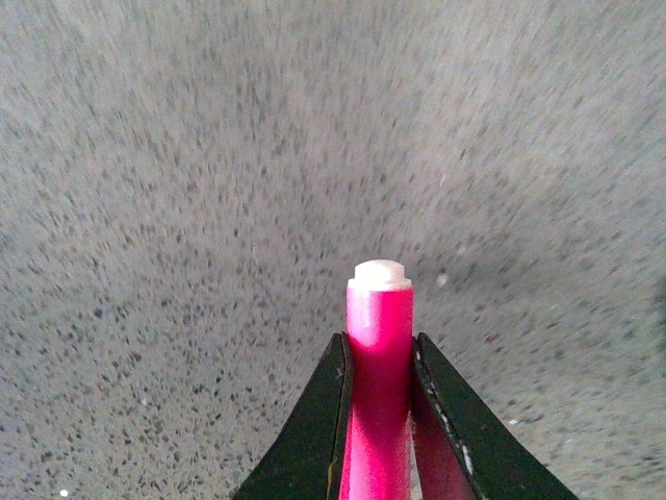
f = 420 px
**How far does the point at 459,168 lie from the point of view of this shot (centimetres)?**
Around 16.4 cm.

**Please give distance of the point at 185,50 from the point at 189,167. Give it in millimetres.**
About 60 mm.

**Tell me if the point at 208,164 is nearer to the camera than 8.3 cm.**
no

